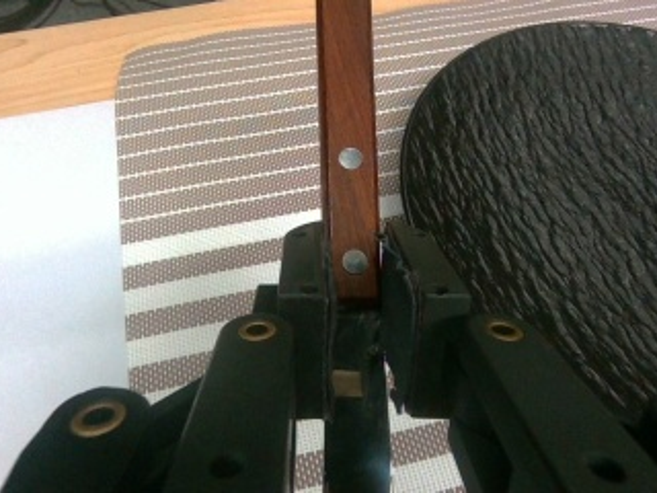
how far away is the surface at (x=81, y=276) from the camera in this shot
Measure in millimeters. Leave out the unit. 190
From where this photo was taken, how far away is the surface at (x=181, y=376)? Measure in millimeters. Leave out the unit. 174
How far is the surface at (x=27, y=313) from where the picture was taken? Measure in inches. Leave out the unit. 7.2
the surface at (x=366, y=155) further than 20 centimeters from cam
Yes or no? No.
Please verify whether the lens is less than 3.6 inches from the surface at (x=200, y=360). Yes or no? No.
